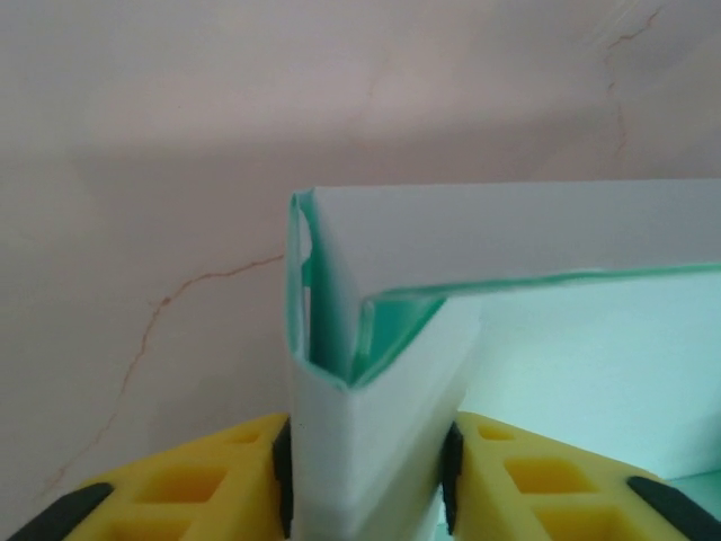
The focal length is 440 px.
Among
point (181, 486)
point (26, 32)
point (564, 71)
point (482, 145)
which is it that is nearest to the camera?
point (181, 486)

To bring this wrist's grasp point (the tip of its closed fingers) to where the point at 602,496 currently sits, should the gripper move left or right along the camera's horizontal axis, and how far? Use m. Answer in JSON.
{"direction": "right", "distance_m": 0.031}

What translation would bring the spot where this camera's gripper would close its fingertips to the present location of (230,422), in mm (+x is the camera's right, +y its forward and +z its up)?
(-38, 28, -7)

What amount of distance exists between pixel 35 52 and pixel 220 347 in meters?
0.11

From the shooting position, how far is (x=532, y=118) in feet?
0.63

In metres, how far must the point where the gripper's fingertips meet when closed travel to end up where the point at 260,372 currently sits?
0.05

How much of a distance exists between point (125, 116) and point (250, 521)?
12.8cm

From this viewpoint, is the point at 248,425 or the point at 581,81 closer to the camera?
the point at 248,425

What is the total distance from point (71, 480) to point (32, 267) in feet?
0.19

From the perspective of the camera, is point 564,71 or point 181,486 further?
point 564,71

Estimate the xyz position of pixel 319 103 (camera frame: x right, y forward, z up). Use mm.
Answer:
(-15, 162, 61)

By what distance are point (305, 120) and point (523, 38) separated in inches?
4.74

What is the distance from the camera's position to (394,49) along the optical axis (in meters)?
0.18

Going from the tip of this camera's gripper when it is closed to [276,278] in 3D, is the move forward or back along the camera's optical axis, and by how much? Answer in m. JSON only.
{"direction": "forward", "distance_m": 0.045}

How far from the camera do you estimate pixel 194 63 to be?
0.501 ft

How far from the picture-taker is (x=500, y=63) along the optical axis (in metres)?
0.20

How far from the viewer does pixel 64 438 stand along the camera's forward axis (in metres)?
0.11

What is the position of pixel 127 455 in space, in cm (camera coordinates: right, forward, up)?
(-6.0, 11.3, -4.8)

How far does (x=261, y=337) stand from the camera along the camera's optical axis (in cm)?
13.1

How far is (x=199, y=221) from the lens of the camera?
13.6 centimetres

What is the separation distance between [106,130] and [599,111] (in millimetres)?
207

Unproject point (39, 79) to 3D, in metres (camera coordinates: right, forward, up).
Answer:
(-0.099, 0.136, 0.059)

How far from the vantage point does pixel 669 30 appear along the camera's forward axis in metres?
0.24

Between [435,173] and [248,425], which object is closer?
[248,425]

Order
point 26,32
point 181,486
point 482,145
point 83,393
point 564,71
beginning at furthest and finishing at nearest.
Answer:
point 564,71
point 482,145
point 26,32
point 83,393
point 181,486

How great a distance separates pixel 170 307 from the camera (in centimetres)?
12.7
